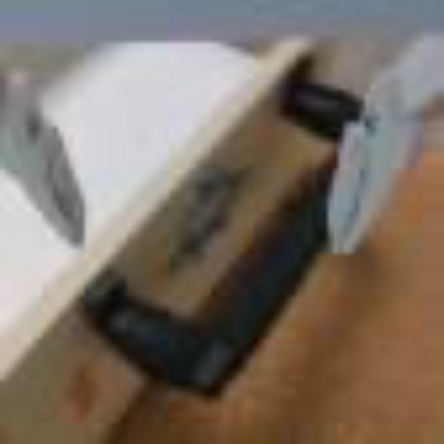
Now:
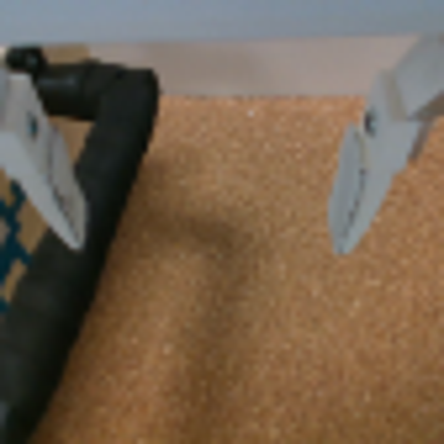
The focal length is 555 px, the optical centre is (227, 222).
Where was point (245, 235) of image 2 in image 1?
[384, 266]
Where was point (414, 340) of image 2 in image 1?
out of view
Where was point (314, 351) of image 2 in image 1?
[411, 391]
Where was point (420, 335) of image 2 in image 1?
out of view
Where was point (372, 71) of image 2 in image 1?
out of view
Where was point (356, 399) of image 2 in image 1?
out of view
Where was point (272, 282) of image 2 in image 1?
[393, 317]
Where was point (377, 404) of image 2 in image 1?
out of view
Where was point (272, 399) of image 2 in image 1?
[362, 413]
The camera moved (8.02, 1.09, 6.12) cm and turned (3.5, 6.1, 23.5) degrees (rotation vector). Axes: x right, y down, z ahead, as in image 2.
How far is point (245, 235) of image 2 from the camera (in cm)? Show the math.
Same point in image 1: (384, 266)
Lens distortion: small
Without the rotation = (384, 266) rotated by (-3.5, -6.1, -23.5) degrees = (335, 245)
Disparity in x = 335 − 245 = 90 px
Pixels from centre = 335 − 227 = 108 px
Depth = (focal length × move right − pixels from centre × move ahead) ÷ disparity = (555 × 8.02 − 108 × 6.12) ÷ 90 = (4451.1 − 660.96) ÷ 90 = 3790.14 ÷ 90 = 42.1 cm
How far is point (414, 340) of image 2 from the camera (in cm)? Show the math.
Same point in image 1: out of view, so can't triangulate
Estimated depth ≈ 35.9 cm
